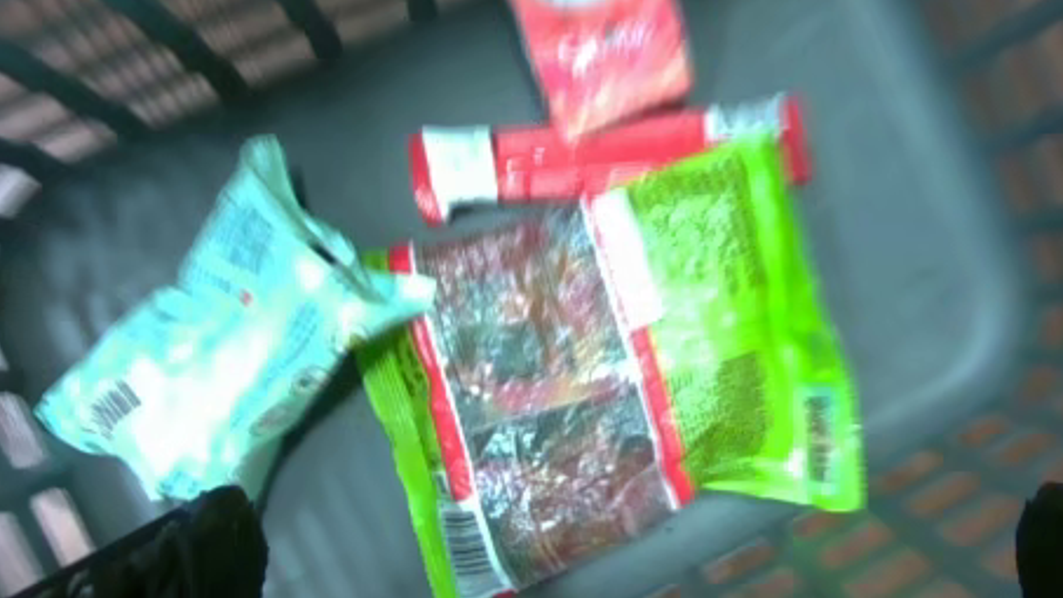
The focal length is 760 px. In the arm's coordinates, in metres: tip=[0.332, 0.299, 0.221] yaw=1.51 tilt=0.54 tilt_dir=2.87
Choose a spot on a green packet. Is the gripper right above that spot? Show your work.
Green packet: pixel (613, 381)
Where the gripper would land: (577, 388)
Error right in the image ≈ 0.013 m
Error up in the image ≈ 0.003 m
Image right, in the arm's axes = (cos(yaw), sin(yaw)) = (cos(1.51), sin(1.51)) = (0.061, 0.998)
Image up, in the arm's axes = (-sin(yaw), cos(yaw)) = (-0.998, 0.061)
Move = error right · image right + error up · image up = 0.013 · (0.061, 0.998) + 0.003 · (-0.998, 0.061) = (-0.002, 0.013) m
Target = tip + move = (0.332, 0.299) + (-0.002, 0.013) = (0.330, 0.312) m
Length of the move = √((-0.002)² + 0.013²) = 0.013 m
Lined up (within 0.02 m)? 0.013 < 0.02, so yes
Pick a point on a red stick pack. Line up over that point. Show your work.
Red stick pack: pixel (472, 162)
Where the gripper would land: (577, 388)
Error right in the image ≈ -0.039 m
Error up in the image ≈ 0.081 m
Image right, in the arm's axes = (cos(yaw), sin(yaw)) = (cos(1.51), sin(1.51)) = (0.061, 0.998)
Image up, in the arm's axes = (-sin(yaw), cos(yaw)) = (-0.998, 0.061)
Move = error right · image right + error up · image up = -0.039 · (0.061, 0.998) + 0.081 · (-0.998, 0.061) = (-0.083, -0.034) m
Target = tip + move = (0.332, 0.299) + (-0.083, -0.034) = (0.249, 0.265) m
Length of the move = √((-0.083)² + (-0.034)²) = 0.090 m
Lined up already (within 0.02 m)? 0.090 ≥ 0.02, so no
